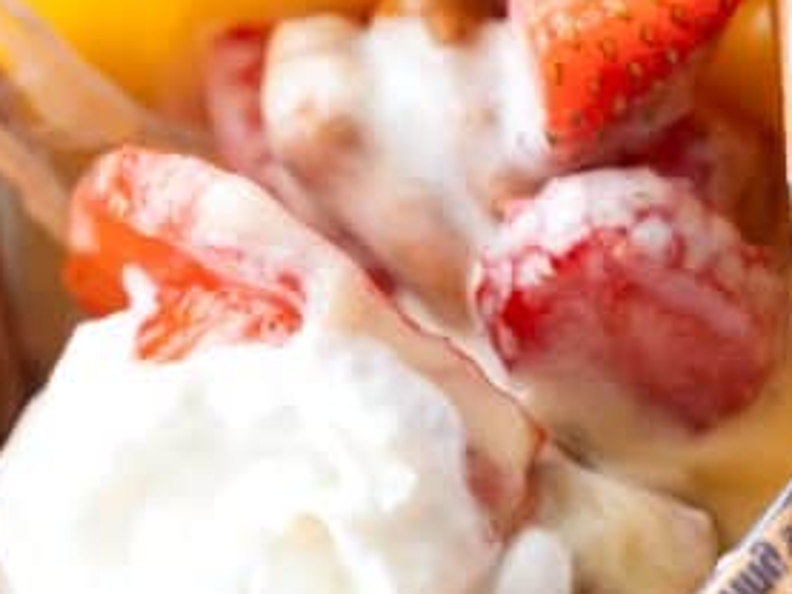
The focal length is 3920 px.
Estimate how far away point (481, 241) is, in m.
0.274
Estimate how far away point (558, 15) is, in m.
0.265
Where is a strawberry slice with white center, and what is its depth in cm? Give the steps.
Pixel: (267, 295)
Endpoints: (78, 187), (536, 449)
Apparent size = √((536 - 78)² + (449 - 187)²) = 528 px
Actual size ≈ 3.6 cm
Depth = focal length · actual size / apparent size = 3920 · 3.6 / 528 = 26.7 cm
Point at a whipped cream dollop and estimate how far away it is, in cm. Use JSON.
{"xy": [247, 561], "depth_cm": 26.1}
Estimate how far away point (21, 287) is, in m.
0.295
